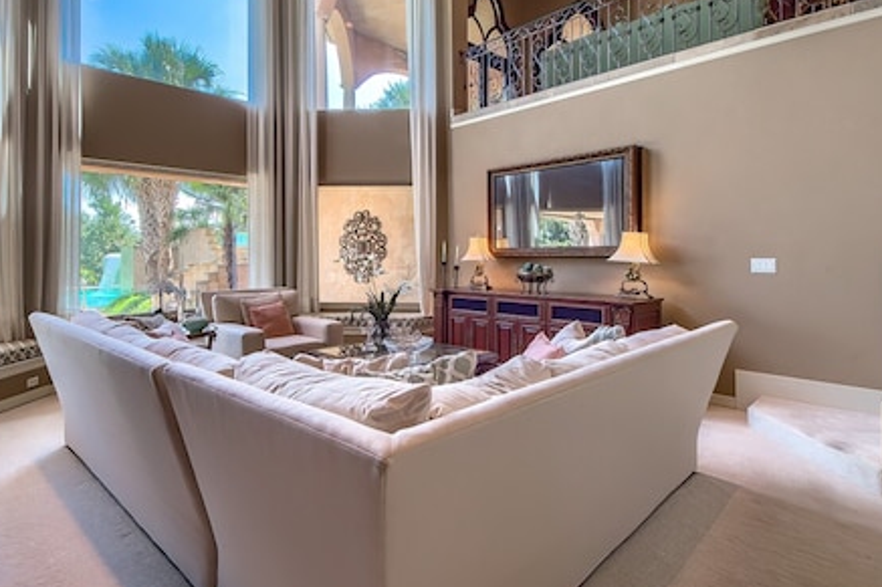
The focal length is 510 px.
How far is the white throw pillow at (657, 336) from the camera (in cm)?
241.0
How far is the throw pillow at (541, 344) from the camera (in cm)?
266.8
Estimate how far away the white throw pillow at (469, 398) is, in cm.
165.4
